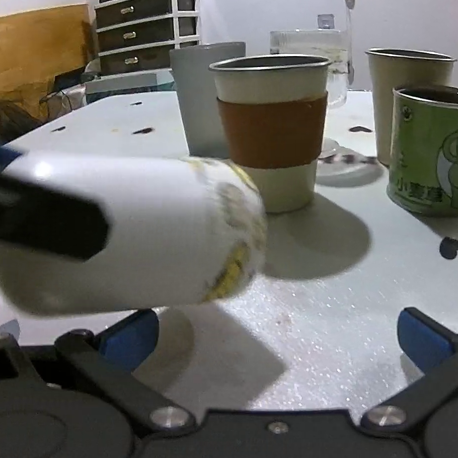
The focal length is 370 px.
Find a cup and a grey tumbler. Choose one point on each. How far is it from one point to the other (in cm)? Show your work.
Cup: pixel (271, 99), depth ≈ 21.5 cm
Grey tumbler: pixel (197, 95), depth ≈ 33.0 cm
Offset across the image ≈ 8.6 cm
Depth offset = 33.0 - 21.5 = 11.5 cm
Distance = √(offset across the image² + depth offset²) = √(8.6² + 11.5²) = 14.4 cm
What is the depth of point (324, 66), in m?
0.216
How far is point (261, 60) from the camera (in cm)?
27.3
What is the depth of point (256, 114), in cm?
22.2
